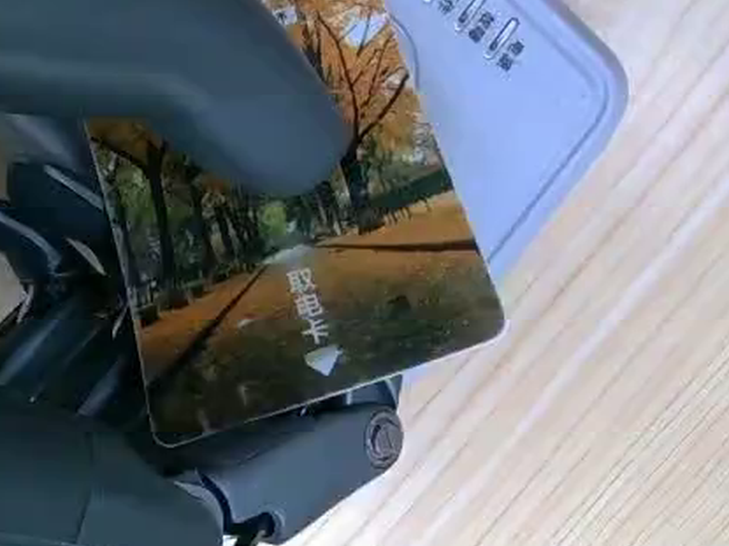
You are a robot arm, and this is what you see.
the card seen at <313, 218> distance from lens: 125 mm
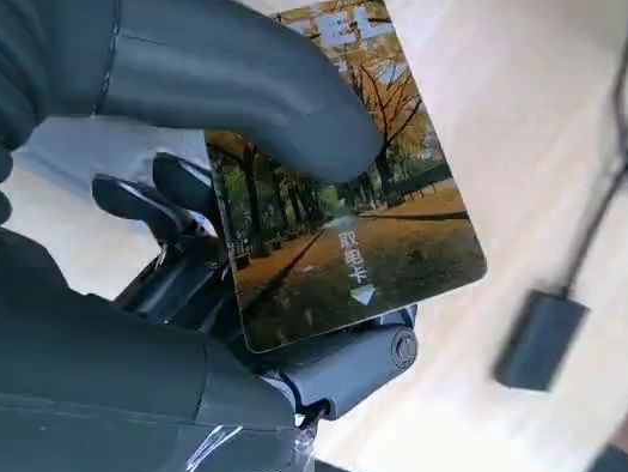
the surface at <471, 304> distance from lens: 322 mm
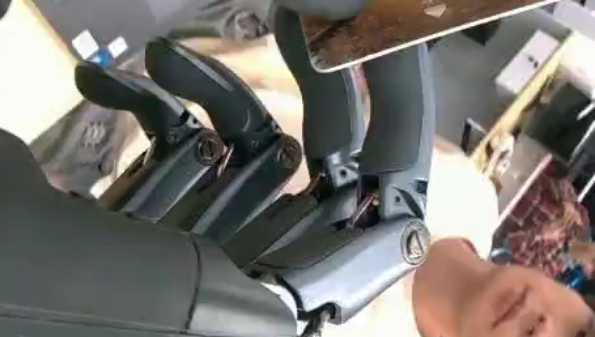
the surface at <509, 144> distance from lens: 2787 mm
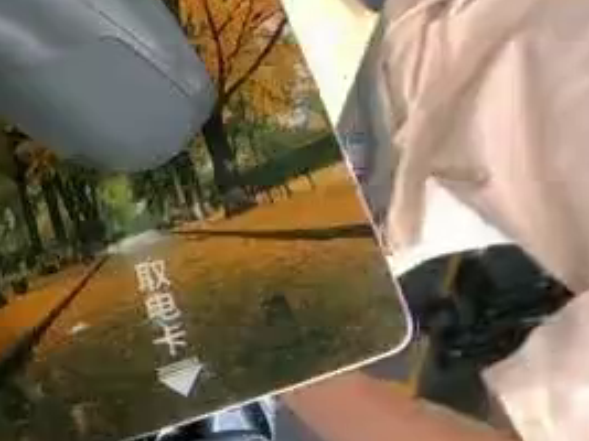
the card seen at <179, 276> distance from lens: 121 mm
